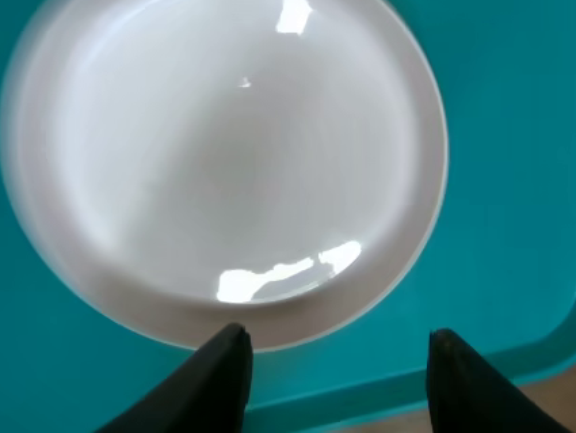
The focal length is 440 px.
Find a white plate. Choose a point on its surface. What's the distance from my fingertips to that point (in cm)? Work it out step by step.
Where the fingertips would meet: at (337, 346), depth ≈ 9.5 cm
White plate: at (224, 148), depth ≈ 20.8 cm
Forward = object depth - fingertip depth = 20.8 - 9.5 = 11.3 cm
Right of the fingertips ≈ -5.4 cm
Down from the fingertips ≈ -5.3 cm
Total distance = sqrt(forward^2 + right^2 + down^2) = sqrt(11.3^2 + (-5.4)^2 + (-5.3)^2) = 13.6 cm
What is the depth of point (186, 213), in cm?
21.4
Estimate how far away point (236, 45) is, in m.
0.194
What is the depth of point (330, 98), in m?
0.207
